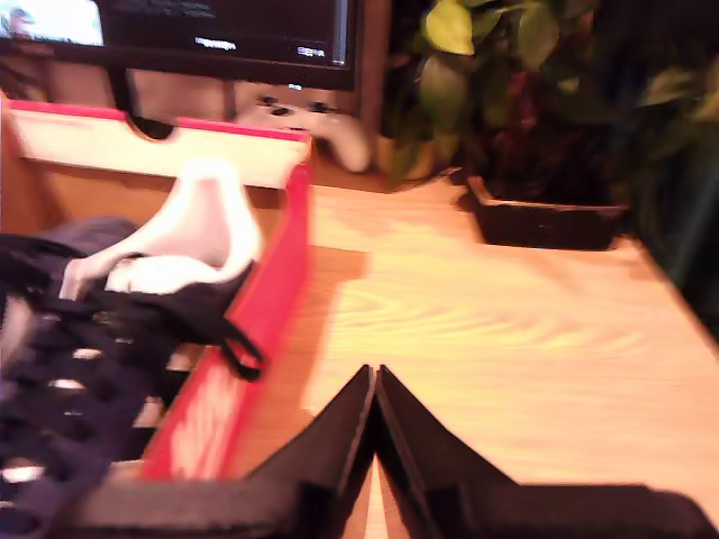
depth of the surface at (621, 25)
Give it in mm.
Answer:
353
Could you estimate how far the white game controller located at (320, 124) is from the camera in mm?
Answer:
549
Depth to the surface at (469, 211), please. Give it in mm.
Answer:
488
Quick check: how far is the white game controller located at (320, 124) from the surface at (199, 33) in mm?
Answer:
164
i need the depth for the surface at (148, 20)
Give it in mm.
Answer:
416
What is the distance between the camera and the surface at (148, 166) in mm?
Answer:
350
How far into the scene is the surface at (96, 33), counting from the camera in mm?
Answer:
428
